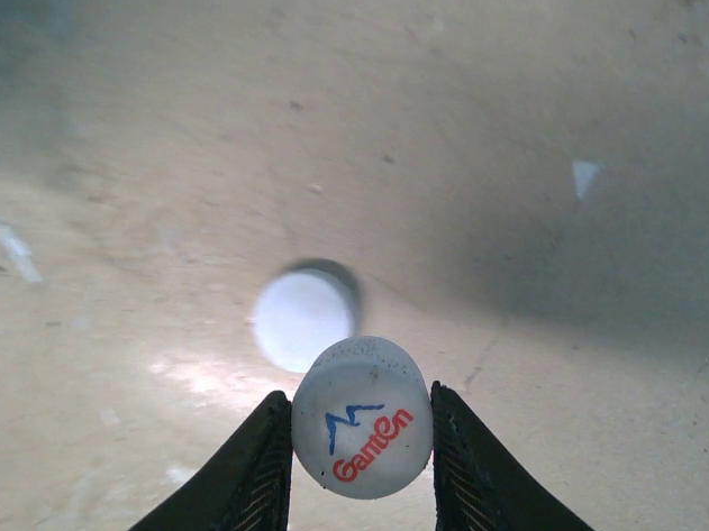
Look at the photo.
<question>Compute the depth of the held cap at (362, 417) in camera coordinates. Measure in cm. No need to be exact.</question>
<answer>9 centimeters</answer>
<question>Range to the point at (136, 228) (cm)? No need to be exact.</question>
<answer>19 centimeters</answer>
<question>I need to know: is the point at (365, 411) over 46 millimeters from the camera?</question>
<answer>Yes</answer>
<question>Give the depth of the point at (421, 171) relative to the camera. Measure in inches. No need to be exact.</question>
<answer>6 inches</answer>
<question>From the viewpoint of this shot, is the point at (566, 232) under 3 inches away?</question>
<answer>No</answer>
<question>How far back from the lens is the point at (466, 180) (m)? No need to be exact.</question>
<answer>0.16 meters</answer>
